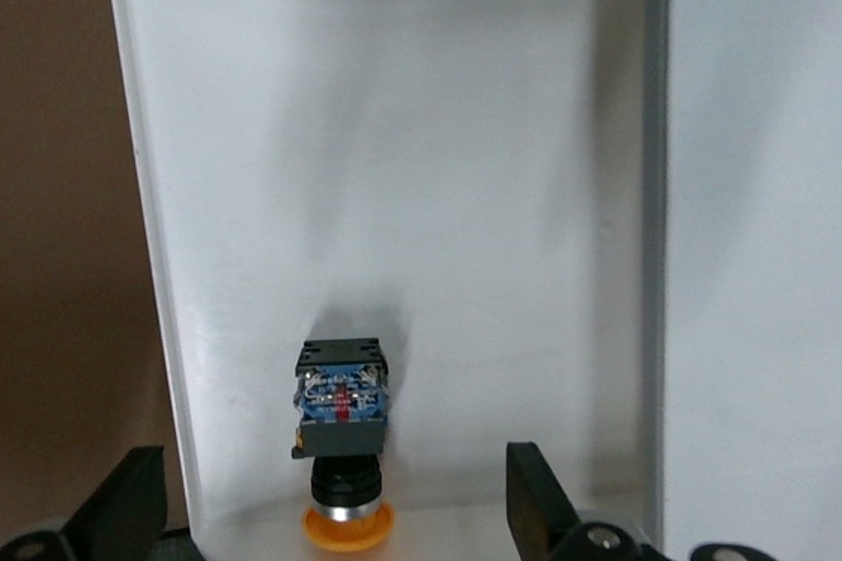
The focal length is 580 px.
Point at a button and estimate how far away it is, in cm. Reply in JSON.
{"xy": [340, 429], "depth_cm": 21.9}
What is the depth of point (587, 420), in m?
0.258
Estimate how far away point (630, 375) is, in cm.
25.4
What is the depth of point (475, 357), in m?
0.250
